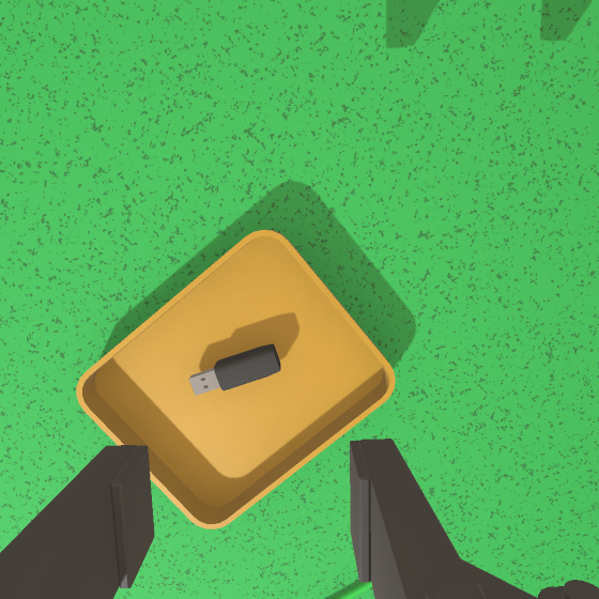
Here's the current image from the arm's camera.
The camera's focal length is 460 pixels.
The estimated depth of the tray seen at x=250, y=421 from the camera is 0.211 m.
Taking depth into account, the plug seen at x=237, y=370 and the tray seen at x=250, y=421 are 0.031 m apart.
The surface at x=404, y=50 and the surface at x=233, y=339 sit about 0.141 m from each other.
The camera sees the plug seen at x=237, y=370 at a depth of 0.193 m.
